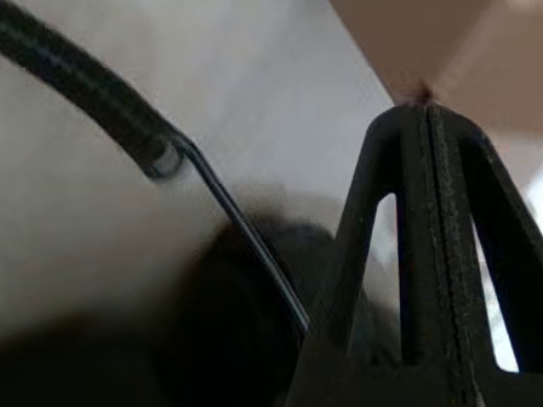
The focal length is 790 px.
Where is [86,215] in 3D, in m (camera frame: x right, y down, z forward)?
(-0.102, 0.006, 0.458)

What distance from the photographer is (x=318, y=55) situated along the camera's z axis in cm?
42.2

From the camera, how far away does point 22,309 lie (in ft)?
1.655

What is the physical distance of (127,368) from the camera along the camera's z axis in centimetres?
49.7

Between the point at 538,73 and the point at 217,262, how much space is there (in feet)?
0.757

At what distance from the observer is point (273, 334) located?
0.462m

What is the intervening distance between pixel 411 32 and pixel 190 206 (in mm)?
220

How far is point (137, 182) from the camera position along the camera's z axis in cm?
45.1

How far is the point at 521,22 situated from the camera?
43.5 cm

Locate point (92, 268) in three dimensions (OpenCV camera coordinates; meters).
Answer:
(-0.106, 0.039, 0.497)

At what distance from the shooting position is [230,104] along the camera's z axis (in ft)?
1.409

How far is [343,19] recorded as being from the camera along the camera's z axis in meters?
0.340

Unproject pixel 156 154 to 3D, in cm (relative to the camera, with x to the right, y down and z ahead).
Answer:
(-4.2, -1.9, 30.5)

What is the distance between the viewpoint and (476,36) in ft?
0.915
